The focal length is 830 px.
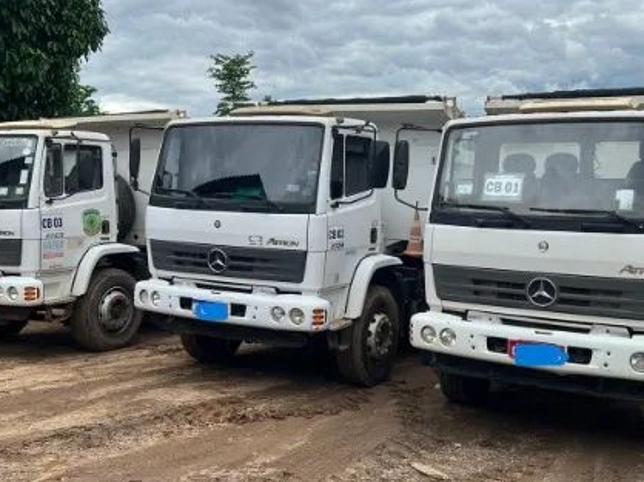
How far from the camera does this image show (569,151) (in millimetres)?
5720

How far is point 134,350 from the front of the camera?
9.28m

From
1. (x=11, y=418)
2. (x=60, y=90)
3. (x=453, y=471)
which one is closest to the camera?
(x=453, y=471)

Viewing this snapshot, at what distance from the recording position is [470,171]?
6.08 metres

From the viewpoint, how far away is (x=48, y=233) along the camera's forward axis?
8.50 m

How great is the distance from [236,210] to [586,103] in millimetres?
3018

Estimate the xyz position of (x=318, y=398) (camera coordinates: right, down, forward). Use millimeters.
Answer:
(-33, 1379, 7310)

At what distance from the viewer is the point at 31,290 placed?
830cm

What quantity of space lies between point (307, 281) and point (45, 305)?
3.08 meters

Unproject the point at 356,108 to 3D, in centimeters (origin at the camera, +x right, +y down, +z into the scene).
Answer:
(37, -140, 886)

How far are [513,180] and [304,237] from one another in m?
1.94

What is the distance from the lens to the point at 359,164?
7752 millimetres

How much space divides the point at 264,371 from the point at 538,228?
3.65 m

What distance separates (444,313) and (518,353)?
72 cm

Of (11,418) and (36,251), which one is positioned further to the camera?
(36,251)

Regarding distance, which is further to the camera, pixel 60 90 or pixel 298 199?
pixel 60 90

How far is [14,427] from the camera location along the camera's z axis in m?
6.21

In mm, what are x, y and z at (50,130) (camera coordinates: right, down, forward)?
(-2815, -1148, 8662)

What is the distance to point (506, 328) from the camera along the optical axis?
18.7 ft

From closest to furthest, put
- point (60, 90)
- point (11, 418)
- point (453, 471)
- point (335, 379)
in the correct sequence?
point (453, 471), point (11, 418), point (335, 379), point (60, 90)

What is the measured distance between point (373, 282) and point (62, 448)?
340 cm

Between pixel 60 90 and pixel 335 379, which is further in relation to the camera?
pixel 60 90

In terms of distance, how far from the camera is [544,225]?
561cm
